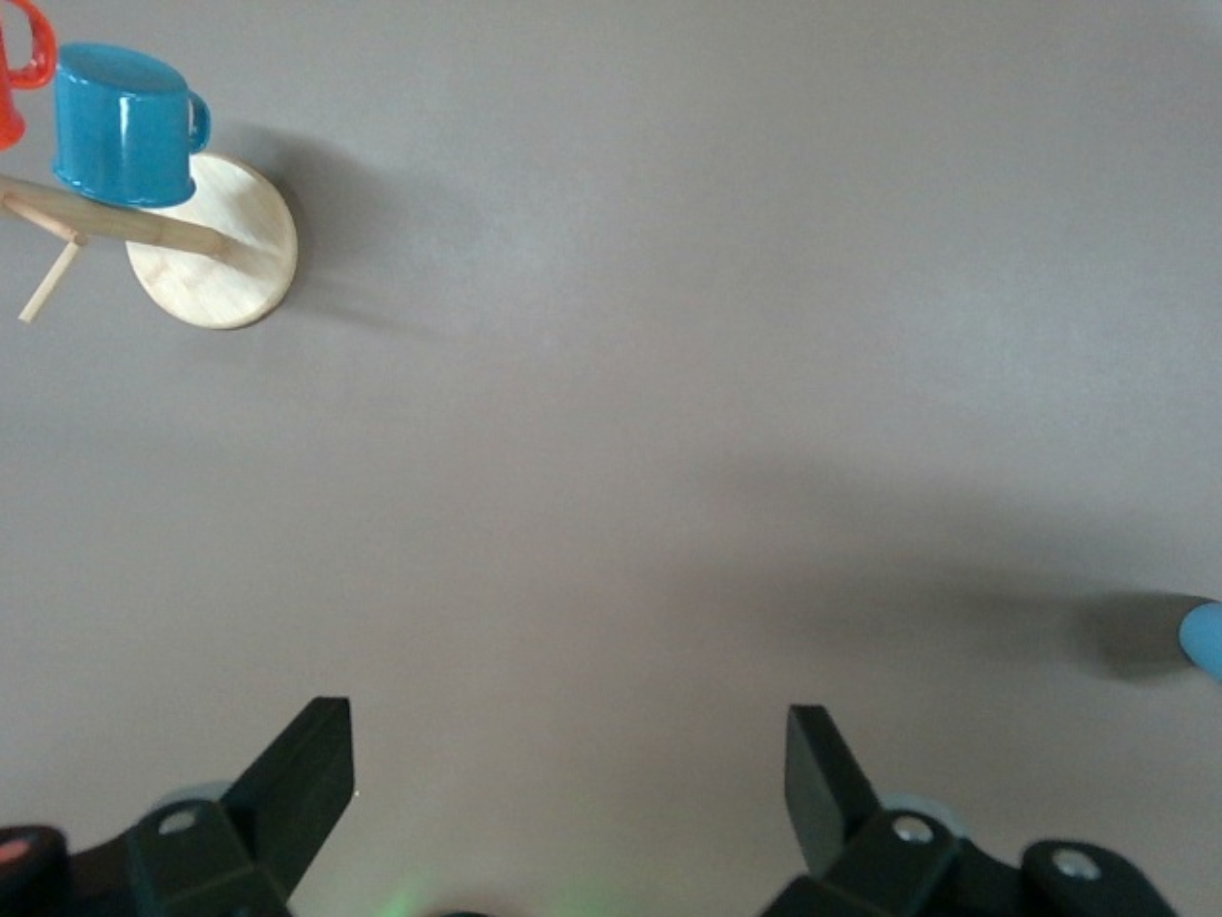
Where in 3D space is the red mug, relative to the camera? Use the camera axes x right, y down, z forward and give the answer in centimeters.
[-28.4, -19.1, 36.0]
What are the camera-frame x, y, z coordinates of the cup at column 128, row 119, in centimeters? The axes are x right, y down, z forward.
[-28.0, -19.9, 42.1]
